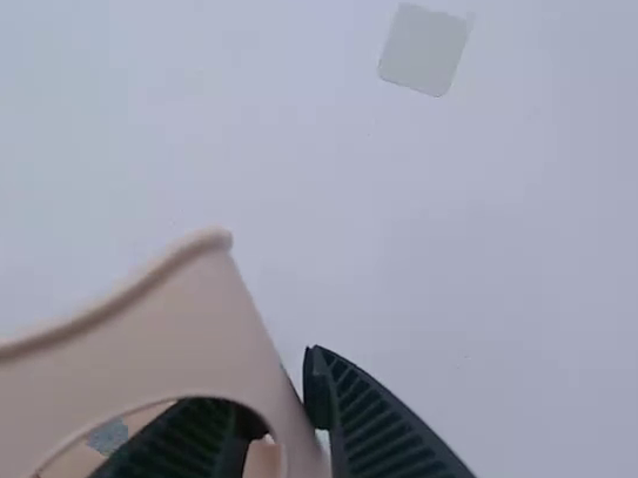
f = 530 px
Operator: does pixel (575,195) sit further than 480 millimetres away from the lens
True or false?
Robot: False
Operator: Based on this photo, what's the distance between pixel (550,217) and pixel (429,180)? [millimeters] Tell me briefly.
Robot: Straight line: 91 millimetres.
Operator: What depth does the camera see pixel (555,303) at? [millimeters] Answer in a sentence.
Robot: I'd estimate 393 millimetres.
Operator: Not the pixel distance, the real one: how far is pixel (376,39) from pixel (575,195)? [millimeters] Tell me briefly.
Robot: approx 182 millimetres
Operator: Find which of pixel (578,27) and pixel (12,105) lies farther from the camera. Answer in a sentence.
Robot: Pixel (12,105) is the farther one.
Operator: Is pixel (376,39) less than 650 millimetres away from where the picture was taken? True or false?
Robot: True
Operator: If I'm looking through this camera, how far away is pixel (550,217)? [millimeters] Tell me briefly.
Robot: Close to 383 millimetres.
